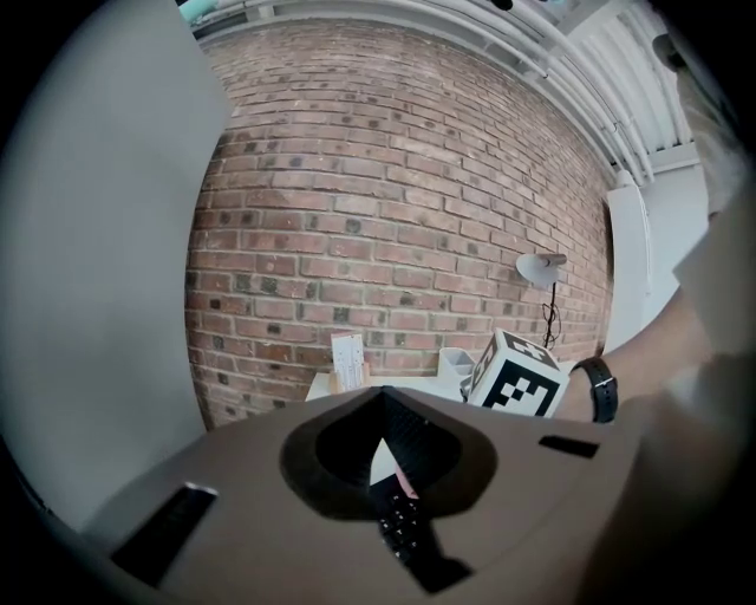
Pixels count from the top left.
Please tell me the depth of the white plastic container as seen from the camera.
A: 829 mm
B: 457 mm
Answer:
B: 457 mm
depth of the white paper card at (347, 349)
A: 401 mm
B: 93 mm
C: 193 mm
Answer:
A: 401 mm
